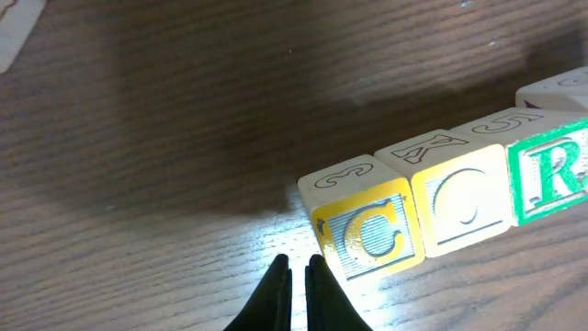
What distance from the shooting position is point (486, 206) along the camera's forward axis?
0.287 feet

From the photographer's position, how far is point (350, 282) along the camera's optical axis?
0.291 feet

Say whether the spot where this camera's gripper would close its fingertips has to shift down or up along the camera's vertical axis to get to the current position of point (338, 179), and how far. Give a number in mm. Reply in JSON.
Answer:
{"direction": "up", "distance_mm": 29}

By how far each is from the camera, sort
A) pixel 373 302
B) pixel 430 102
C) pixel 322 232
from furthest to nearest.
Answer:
1. pixel 373 302
2. pixel 430 102
3. pixel 322 232

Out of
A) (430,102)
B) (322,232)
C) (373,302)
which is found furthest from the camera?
(373,302)

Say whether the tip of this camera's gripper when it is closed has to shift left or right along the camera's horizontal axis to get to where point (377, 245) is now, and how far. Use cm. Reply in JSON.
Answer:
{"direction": "right", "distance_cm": 2.5}

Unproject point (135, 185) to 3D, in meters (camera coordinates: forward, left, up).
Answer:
(0.106, 0.057, -0.007)

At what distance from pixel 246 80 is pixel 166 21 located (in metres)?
0.030

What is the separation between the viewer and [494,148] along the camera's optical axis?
86 mm

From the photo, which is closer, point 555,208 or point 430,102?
point 555,208

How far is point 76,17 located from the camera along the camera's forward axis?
3.57 inches

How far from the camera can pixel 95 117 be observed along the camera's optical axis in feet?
0.322

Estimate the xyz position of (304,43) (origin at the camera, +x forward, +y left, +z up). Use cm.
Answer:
(10.1, -0.3, 4.1)

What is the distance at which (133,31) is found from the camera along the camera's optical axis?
0.093m

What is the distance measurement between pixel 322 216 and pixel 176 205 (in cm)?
5.7

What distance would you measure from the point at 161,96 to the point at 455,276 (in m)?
0.142

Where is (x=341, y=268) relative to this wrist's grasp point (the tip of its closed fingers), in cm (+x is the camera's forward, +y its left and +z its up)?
(-0.7, -1.4, 0.4)

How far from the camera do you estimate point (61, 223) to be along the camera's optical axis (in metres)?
0.106

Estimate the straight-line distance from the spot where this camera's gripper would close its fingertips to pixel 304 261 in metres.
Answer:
0.027

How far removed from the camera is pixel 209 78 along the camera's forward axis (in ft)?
0.327

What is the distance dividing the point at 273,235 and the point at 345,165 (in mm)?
39

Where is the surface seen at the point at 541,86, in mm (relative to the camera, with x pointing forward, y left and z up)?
(109, -91, 29)

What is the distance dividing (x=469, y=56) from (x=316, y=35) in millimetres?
57

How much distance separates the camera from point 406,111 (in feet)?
0.364

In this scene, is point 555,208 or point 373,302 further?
point 373,302

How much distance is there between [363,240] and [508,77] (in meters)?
0.087
